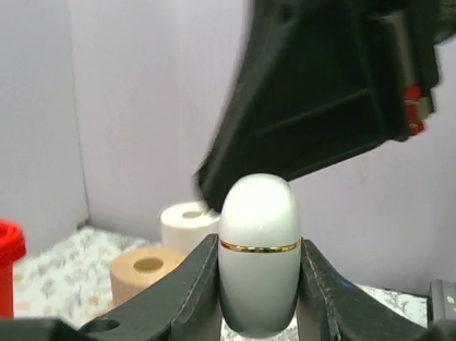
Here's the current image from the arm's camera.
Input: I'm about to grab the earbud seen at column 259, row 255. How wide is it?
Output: 21 millimeters
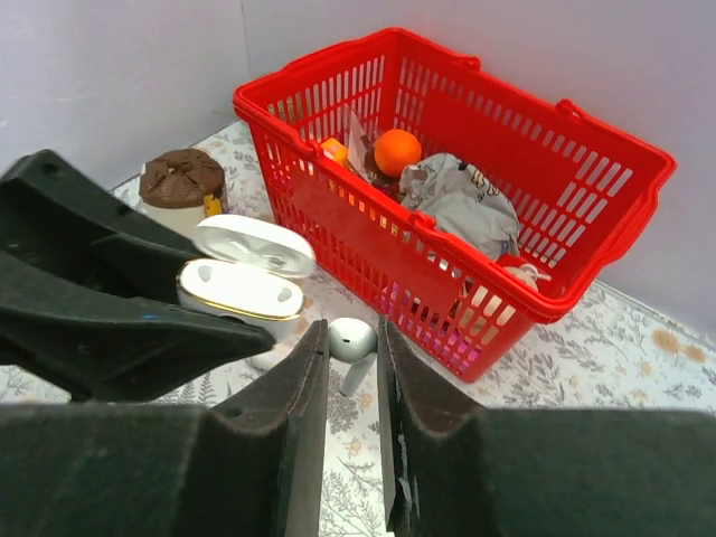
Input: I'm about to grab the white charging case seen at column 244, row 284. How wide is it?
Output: 44 millimeters
